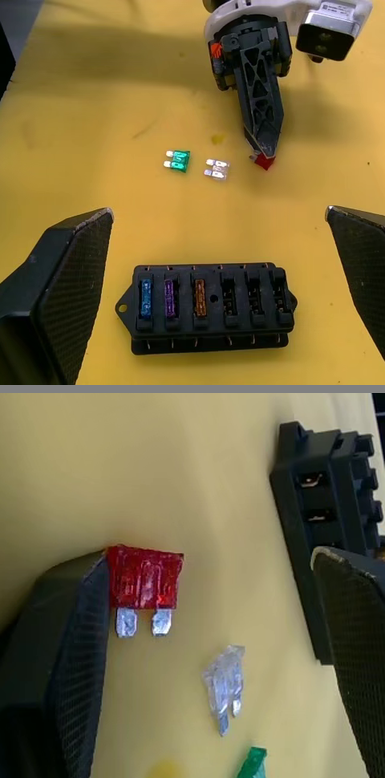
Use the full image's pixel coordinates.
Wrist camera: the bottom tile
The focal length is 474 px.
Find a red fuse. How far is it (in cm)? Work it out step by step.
Position in the image: (145, 579)
Edge pixels: (133, 635), (145, 550)
Size in pixels = √((145 − 133)² + (635 − 550)²) = 86 px
Actual size ≈ 1.7 cm
Depth = focal length × actual size / size in pixels = 474 × 1.7 / 86 = 9.4 cm
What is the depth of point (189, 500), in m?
0.120
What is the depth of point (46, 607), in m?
0.067
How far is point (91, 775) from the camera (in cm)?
7.8
